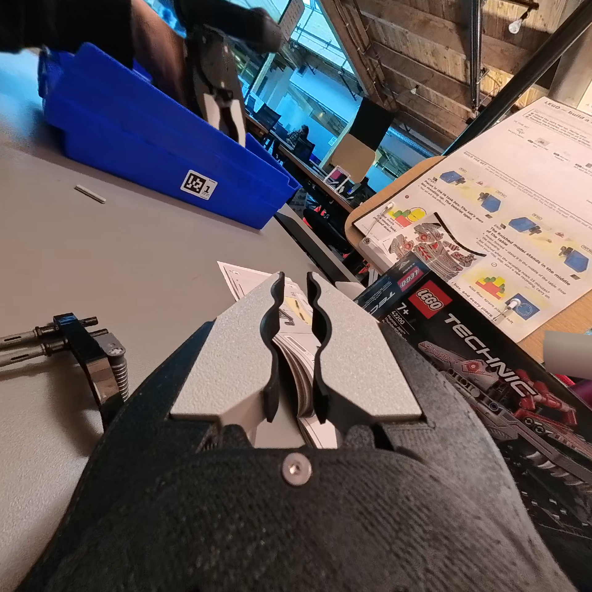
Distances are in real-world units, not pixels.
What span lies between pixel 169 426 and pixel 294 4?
3857mm

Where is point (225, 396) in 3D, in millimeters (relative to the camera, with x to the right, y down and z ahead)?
(-19, 27, 68)

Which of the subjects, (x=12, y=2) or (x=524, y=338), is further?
(x=524, y=338)

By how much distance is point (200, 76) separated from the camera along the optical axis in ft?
0.958

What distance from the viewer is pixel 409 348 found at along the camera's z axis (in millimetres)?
83

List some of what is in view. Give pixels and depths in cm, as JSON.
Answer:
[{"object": "blue bin", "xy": [134, 144], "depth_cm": 25.9}, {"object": "paper booklet", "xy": [253, 277], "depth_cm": 30.8}]

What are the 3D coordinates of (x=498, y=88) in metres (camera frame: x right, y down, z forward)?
(3.272, -3.357, 4.022)

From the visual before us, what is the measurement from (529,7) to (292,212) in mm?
4409

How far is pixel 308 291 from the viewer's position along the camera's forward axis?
0.128 m

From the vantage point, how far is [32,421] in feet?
0.341

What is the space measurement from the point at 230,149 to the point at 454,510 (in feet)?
1.173

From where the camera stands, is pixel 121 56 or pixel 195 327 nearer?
pixel 195 327

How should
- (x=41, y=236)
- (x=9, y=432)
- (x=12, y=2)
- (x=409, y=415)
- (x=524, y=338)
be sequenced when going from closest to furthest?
(x=409, y=415)
(x=9, y=432)
(x=41, y=236)
(x=12, y=2)
(x=524, y=338)

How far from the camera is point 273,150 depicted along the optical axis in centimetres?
415.3

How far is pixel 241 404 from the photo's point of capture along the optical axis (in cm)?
6.6

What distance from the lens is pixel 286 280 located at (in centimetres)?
36.6

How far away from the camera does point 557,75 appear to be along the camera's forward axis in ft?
7.711

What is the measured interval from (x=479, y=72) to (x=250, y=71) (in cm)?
398.6
